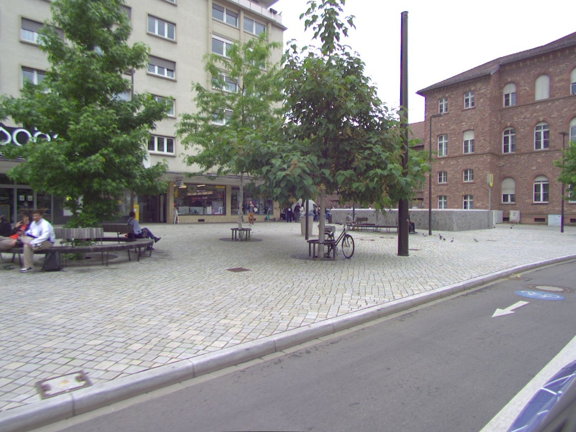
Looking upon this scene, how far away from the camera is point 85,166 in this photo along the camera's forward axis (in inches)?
337

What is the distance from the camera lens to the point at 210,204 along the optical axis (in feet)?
101

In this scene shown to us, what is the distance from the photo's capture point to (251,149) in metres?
10.1

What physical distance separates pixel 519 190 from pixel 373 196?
3432cm

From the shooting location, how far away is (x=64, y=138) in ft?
29.9

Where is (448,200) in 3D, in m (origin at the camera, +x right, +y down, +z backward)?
(18.06, -1.72, -41.74)

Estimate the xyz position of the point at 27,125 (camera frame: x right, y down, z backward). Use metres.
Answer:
(-6.70, -2.25, -8.76)

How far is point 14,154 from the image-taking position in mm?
8627

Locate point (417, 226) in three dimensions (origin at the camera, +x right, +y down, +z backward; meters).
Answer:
(9.80, 0.74, -28.02)

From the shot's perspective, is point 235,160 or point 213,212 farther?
point 213,212

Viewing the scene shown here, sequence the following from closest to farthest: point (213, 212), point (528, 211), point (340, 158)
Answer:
point (340, 158) → point (213, 212) → point (528, 211)

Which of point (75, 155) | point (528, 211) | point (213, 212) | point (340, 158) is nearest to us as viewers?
point (75, 155)

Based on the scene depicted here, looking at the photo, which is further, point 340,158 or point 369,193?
point 369,193

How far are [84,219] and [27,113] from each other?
2937 mm

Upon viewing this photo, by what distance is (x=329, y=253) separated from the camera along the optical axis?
38.3 ft

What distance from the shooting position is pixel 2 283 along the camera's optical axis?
651 centimetres

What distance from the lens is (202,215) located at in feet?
92.9

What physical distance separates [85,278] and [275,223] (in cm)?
2255

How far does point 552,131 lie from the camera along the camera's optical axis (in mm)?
36400

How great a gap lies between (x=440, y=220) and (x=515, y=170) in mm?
17982

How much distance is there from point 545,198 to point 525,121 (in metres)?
7.81

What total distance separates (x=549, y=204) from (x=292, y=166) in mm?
37991

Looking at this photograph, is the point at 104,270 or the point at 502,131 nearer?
the point at 104,270
